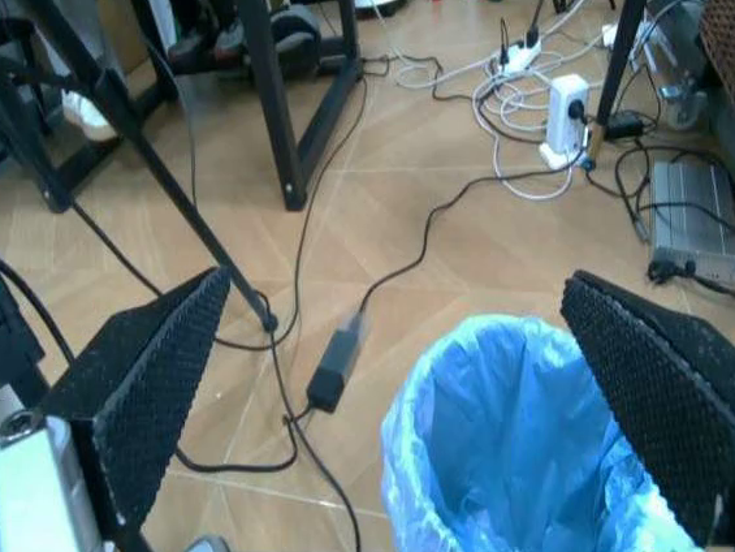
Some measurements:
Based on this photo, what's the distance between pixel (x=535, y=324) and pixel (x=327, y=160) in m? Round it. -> 0.97
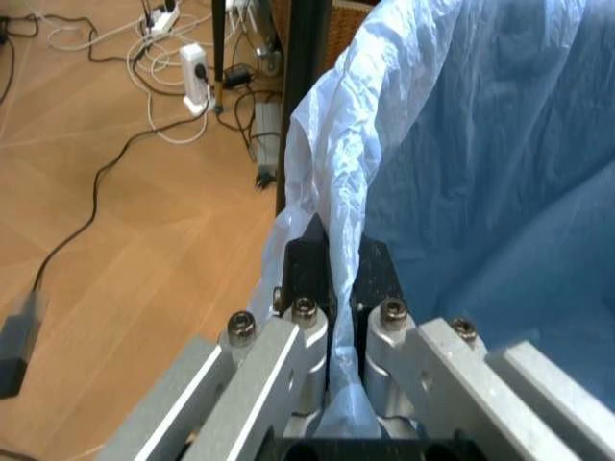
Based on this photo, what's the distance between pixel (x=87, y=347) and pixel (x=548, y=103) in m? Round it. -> 0.82
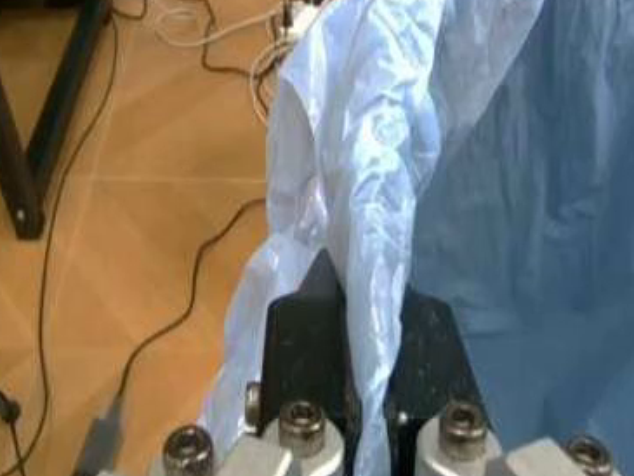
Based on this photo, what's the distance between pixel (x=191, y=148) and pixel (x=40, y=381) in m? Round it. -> 0.58
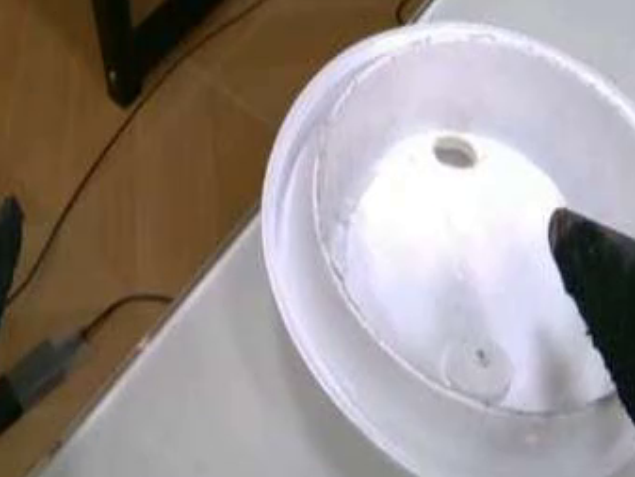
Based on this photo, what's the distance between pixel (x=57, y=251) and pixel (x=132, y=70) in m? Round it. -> 0.32
